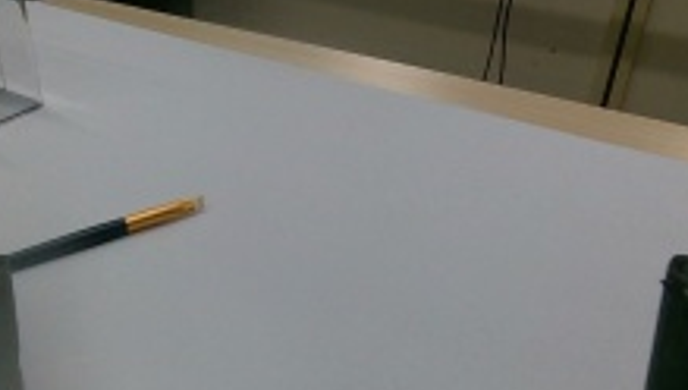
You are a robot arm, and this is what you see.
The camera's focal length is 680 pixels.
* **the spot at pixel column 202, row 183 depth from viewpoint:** 35.9 centimeters
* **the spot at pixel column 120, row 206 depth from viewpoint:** 33.6 centimeters
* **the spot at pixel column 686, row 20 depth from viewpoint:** 139.7 centimeters
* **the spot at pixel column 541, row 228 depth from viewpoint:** 34.0 centimeters
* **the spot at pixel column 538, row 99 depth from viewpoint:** 52.4 centimeters
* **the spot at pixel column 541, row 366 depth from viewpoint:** 25.8 centimeters
